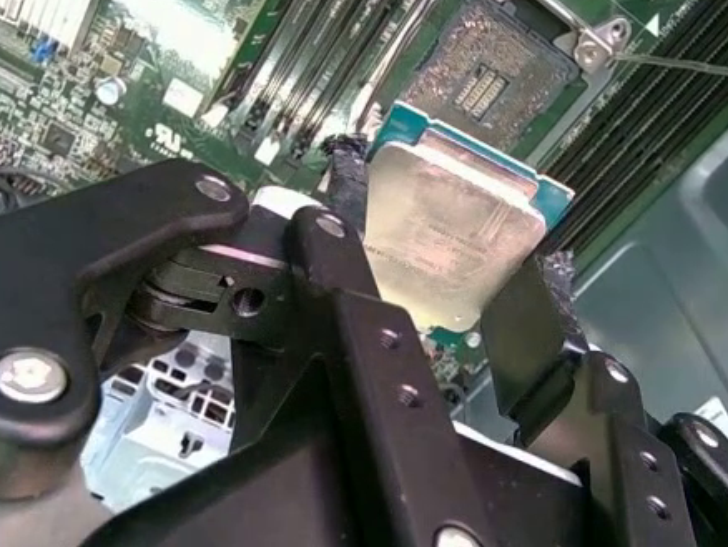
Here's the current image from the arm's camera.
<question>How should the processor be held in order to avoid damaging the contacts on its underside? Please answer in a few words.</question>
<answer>By its outer edges only.</answer>
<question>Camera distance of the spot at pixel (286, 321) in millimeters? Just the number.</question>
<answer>109</answer>
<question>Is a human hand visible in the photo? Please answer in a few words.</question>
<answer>No, none is visible.</answer>
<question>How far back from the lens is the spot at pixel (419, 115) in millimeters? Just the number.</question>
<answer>136</answer>
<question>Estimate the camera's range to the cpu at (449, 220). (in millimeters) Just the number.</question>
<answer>144</answer>
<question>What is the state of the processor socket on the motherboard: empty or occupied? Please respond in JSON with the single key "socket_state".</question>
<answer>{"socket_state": "empty"}</answer>
